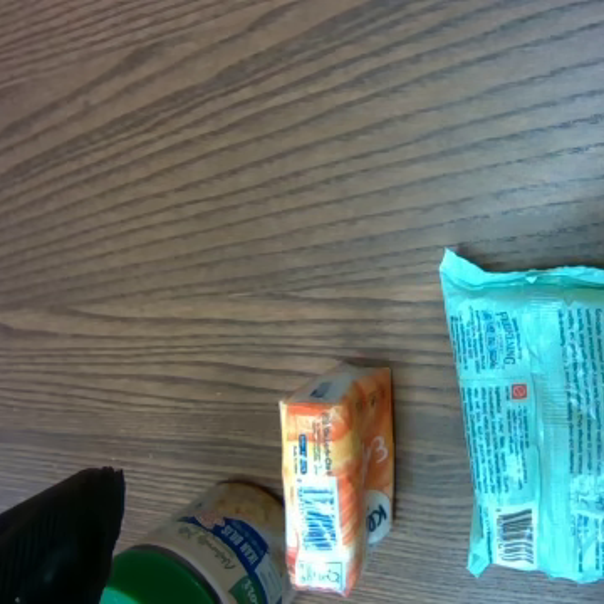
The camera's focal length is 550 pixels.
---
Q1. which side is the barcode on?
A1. right

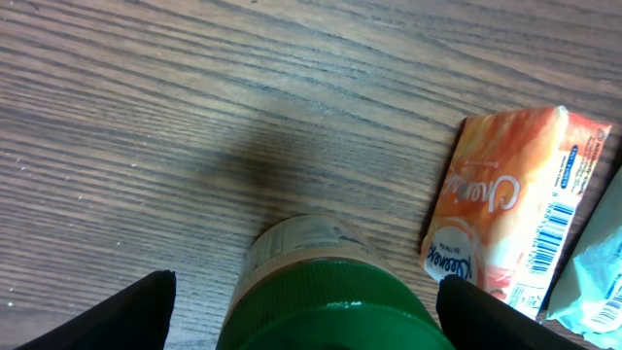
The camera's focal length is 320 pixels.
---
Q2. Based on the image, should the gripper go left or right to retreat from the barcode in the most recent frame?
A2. left

